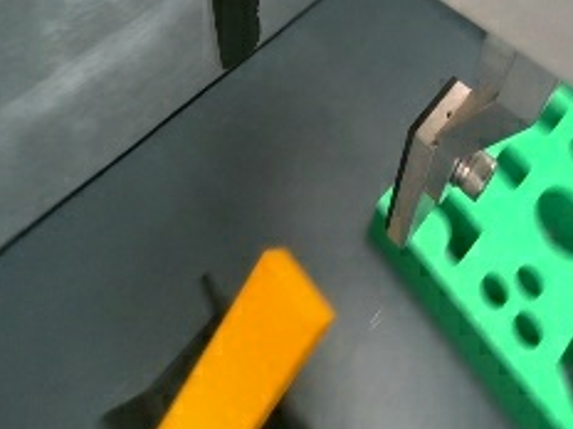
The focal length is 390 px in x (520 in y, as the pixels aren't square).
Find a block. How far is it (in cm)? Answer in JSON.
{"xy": [277, 319], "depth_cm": 23.3}
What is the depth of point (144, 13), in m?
0.401
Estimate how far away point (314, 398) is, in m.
0.323
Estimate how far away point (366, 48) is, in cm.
48.2
